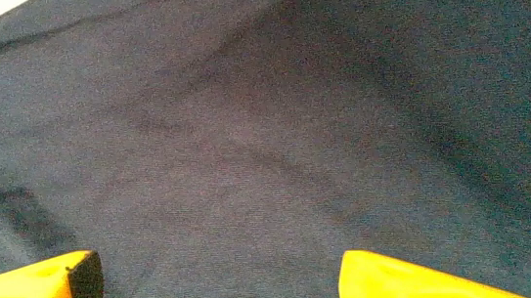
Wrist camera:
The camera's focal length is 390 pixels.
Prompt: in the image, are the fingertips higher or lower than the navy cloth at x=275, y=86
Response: Lower.

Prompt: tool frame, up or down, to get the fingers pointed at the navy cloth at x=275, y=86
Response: Up.

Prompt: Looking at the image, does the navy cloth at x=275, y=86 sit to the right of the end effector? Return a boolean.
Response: True

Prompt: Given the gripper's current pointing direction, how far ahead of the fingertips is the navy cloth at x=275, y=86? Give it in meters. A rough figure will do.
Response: 0.07 m.

